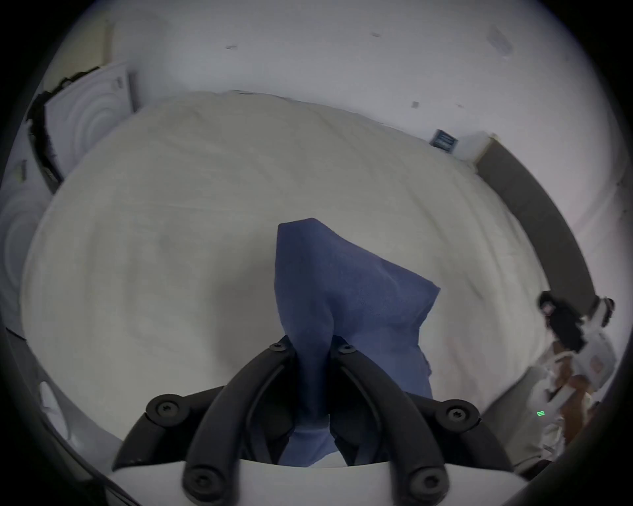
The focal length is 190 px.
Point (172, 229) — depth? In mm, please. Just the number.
218
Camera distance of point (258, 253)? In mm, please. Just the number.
235
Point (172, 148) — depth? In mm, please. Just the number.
301
